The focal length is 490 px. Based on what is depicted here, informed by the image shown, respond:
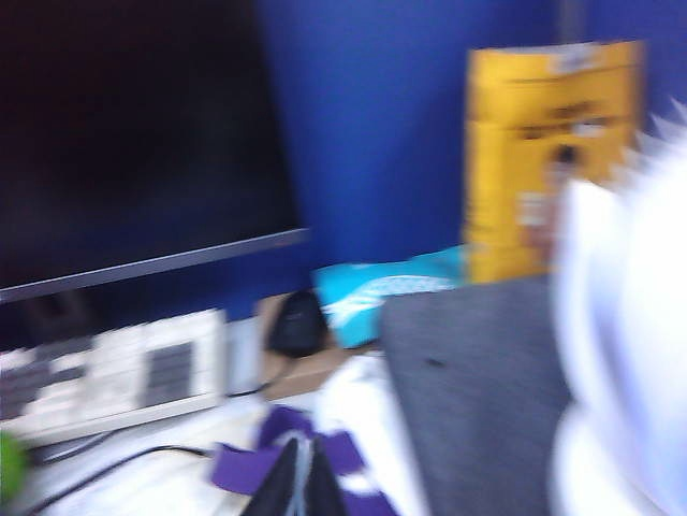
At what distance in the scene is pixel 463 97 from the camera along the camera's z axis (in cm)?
59.5

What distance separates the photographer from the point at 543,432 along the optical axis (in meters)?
0.38

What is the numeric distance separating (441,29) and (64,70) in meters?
0.39

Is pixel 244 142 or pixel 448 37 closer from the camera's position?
pixel 244 142

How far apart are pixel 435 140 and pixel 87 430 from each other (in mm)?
510

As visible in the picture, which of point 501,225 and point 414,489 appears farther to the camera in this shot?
point 501,225

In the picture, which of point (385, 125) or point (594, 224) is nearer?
point (594, 224)

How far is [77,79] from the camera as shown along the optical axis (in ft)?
1.31

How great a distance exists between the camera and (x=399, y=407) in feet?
1.36

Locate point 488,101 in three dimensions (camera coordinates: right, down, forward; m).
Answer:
(0.138, -0.153, 0.485)

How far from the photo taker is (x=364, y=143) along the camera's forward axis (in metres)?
0.60

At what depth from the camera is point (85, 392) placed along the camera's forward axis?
1.751 ft

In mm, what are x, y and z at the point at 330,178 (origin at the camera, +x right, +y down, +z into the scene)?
(-25, -98, 616)

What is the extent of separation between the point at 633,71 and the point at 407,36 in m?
0.23

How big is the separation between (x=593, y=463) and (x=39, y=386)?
55.3cm

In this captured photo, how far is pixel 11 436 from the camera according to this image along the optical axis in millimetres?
470

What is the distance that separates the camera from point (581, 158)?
490mm
